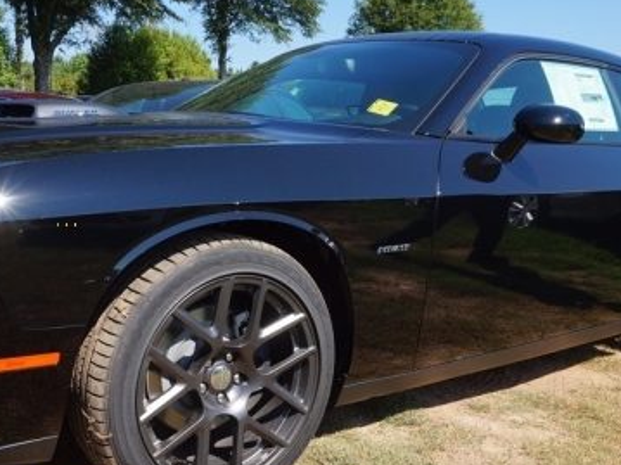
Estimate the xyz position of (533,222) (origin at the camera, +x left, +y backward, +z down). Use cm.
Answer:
(-76, -283, -3)

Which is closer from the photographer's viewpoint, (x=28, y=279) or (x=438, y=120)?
(x=28, y=279)

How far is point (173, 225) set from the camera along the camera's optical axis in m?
2.00

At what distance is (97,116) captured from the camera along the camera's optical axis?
102 inches

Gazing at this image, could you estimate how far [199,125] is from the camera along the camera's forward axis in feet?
8.32

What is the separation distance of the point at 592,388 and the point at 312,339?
176cm

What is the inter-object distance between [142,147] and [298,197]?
444mm

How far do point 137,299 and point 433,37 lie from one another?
1767mm

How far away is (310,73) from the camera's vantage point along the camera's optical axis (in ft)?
10.4

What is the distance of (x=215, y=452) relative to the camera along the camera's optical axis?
2.24 meters

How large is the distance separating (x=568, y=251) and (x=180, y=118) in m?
1.46

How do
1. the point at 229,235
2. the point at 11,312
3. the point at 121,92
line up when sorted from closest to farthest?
the point at 11,312
the point at 229,235
the point at 121,92

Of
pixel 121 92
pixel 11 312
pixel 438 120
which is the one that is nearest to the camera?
pixel 11 312

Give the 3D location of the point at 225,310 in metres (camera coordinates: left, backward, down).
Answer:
(0.22, -2.13, 0.21)

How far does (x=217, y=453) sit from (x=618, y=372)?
226 centimetres

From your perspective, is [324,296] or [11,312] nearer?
[11,312]

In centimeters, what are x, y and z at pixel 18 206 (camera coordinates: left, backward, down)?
(64, -176, -6)

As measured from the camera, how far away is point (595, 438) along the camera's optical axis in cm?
296

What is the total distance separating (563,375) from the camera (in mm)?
3677

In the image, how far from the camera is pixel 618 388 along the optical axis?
3.54 meters

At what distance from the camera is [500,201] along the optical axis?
8.91 ft

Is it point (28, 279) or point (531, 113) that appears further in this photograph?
point (531, 113)

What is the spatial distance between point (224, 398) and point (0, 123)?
1056 millimetres
